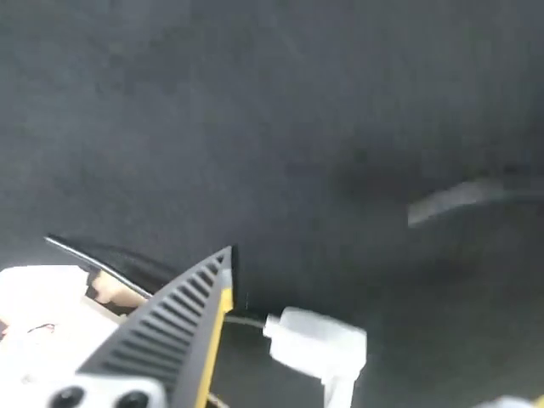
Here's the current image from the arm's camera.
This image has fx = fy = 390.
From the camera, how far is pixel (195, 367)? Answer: Approx. 8.2 centimeters
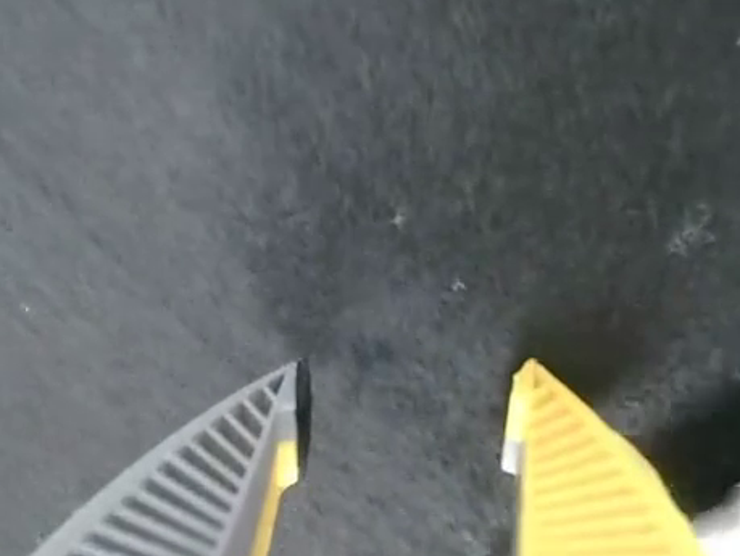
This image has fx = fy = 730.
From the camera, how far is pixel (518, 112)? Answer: Approx. 10.7 centimeters
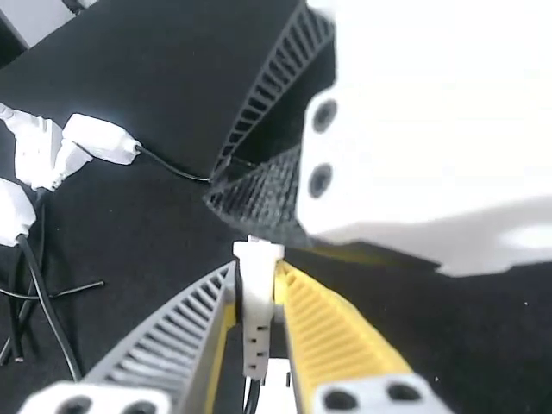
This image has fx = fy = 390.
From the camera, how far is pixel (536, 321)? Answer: Approx. 19.7 centimeters
